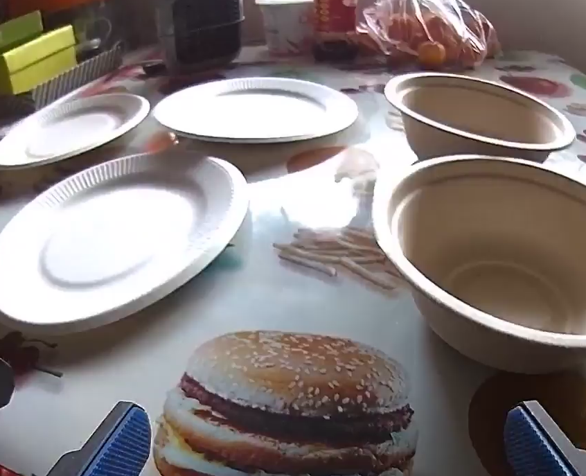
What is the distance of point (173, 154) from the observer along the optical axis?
0.302 meters

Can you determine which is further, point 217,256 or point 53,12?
point 53,12

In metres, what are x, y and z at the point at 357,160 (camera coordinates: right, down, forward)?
(0.045, -0.056, 0.300)

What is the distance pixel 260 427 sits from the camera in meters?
0.143

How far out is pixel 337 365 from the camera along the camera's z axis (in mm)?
163

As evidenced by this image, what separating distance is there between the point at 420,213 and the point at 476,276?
44mm

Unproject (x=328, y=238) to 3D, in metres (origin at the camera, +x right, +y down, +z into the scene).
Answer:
(0.019, 0.000, 0.229)

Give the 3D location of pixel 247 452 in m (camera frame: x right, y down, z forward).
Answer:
(-0.017, 0.074, 0.135)

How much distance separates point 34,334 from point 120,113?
0.978 ft

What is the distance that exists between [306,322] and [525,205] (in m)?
0.127

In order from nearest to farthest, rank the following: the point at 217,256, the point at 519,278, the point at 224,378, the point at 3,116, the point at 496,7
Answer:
the point at 224,378
the point at 519,278
the point at 217,256
the point at 3,116
the point at 496,7

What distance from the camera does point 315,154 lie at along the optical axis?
31.2cm

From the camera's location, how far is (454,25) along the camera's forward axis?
501 mm

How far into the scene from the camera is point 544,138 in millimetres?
257

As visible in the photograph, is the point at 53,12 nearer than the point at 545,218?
No

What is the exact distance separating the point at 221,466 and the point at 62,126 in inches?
16.48

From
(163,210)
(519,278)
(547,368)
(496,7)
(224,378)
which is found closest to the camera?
(547,368)

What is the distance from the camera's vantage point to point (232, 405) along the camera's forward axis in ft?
0.493

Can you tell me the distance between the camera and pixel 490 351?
0.130 metres

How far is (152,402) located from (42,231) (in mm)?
168

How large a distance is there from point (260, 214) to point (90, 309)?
112 millimetres

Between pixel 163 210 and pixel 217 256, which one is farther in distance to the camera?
pixel 163 210

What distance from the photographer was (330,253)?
0.716 ft
